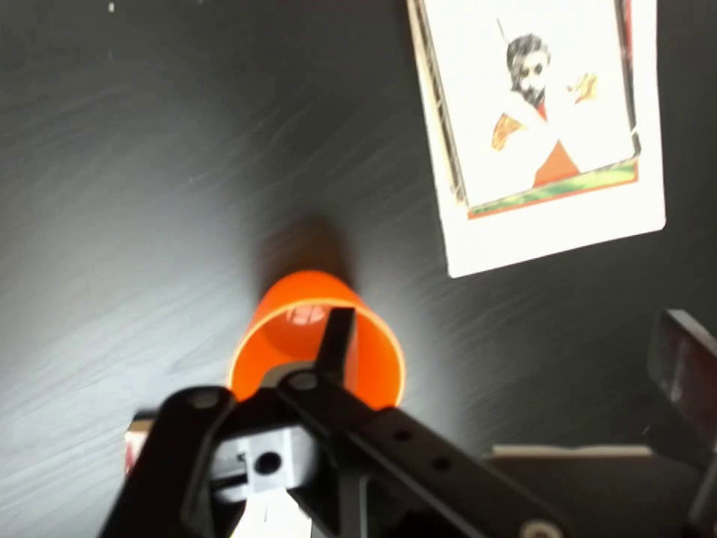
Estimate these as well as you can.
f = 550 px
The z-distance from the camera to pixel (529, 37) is 0.282 m.
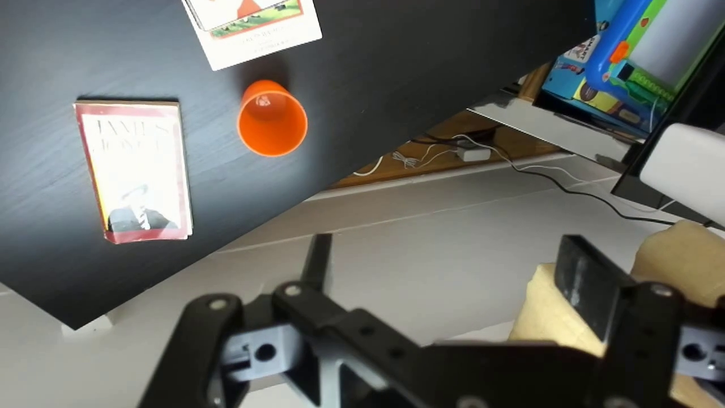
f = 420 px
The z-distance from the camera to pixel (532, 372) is 0.087 m.
